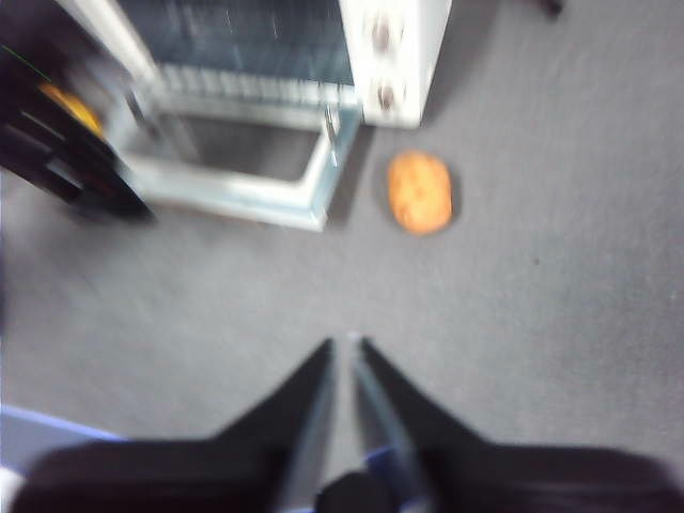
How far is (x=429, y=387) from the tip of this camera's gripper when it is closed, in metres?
0.328

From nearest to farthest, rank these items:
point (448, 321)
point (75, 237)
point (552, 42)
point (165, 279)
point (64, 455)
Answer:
point (64, 455)
point (448, 321)
point (165, 279)
point (75, 237)
point (552, 42)

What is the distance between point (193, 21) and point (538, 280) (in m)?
0.487

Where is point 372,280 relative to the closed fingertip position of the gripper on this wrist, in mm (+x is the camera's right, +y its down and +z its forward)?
(22, 0, 356)

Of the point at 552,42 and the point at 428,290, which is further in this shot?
the point at 552,42

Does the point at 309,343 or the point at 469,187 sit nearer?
the point at 309,343

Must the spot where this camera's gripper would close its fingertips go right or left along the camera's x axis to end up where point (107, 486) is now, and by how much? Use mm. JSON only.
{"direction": "left", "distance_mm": 26}

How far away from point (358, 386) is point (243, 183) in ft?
1.486

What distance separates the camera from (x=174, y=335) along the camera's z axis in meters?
0.486

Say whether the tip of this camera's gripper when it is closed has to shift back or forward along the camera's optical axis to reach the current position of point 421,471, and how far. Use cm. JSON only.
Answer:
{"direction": "back", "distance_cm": 6.7}

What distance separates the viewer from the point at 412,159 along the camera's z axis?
0.488 metres

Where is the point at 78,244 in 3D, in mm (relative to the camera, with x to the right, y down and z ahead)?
(-306, -12, 545)

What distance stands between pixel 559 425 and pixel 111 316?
443 mm

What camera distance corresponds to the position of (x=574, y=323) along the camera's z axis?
44.8 cm

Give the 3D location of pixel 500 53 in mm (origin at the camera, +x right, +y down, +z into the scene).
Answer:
(183, -246, 592)

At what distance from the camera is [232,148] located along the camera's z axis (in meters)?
0.580

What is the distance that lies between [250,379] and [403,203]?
225 millimetres

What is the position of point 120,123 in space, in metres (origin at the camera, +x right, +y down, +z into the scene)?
(-0.293, -0.167, 0.616)

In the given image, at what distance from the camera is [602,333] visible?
1.449 feet

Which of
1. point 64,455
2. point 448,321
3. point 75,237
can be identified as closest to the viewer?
point 64,455

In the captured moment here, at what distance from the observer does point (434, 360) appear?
0.449 m

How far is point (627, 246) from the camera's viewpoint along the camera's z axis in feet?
1.547

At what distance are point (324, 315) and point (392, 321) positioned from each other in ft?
0.224

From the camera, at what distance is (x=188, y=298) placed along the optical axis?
502mm

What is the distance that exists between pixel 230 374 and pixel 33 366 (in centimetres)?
20.6

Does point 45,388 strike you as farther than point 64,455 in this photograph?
Yes

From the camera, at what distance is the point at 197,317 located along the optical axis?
1.614 ft
